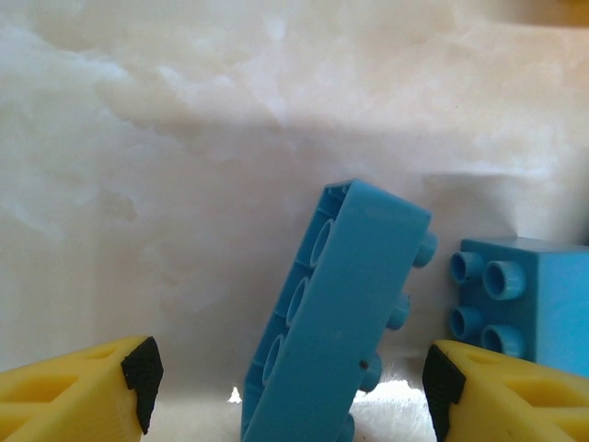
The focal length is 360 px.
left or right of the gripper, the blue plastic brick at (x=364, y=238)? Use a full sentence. Relative to the end effector, the blue plastic brick at (x=364, y=238) falls on the right.
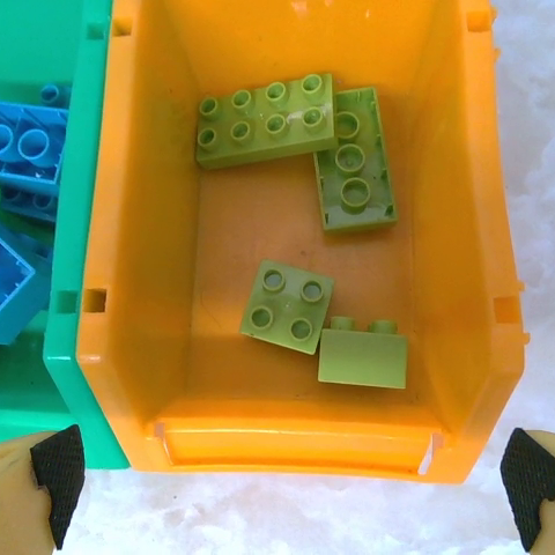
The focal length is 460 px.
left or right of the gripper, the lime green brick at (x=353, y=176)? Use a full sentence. Relative to the end effector, the lime green brick at (x=353, y=176) falls on the right.
